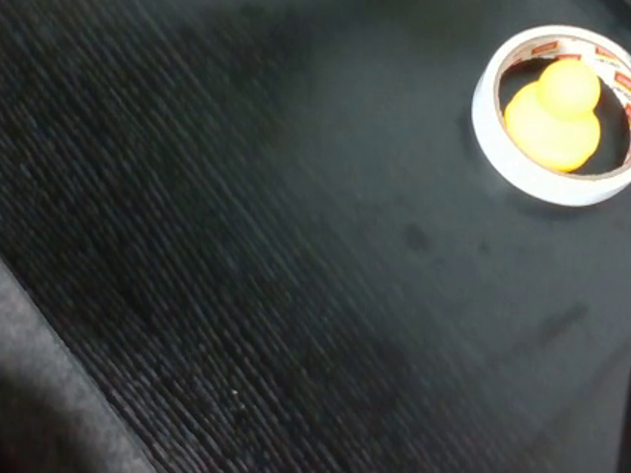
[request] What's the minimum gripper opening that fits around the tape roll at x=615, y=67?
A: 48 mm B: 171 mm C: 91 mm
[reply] C
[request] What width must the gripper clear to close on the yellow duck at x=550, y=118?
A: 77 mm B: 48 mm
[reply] B
